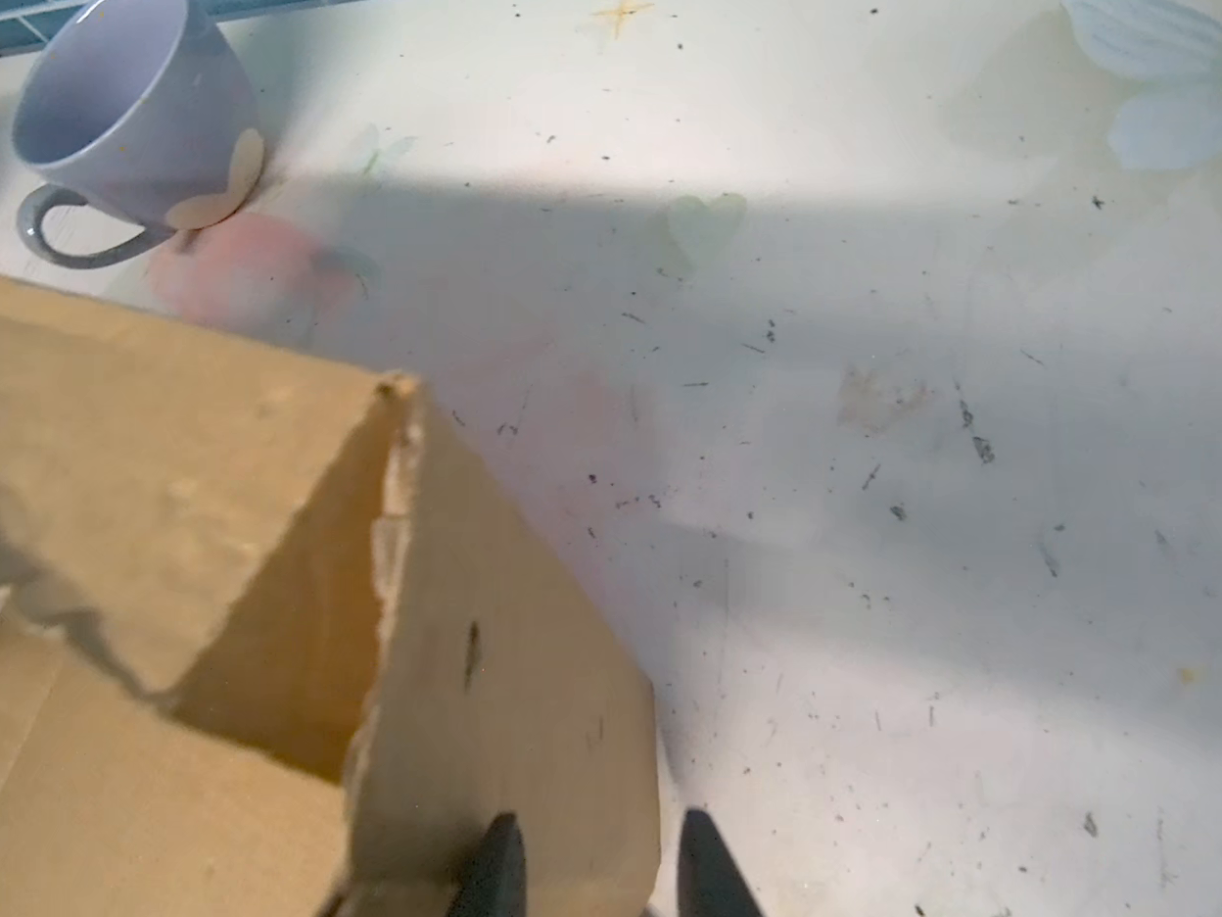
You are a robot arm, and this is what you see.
The cardboard located at 276,854 and the lilac speckled cup differ in depth, and the closer of them is the cardboard.
The lilac speckled cup has a width of 11.9 cm.
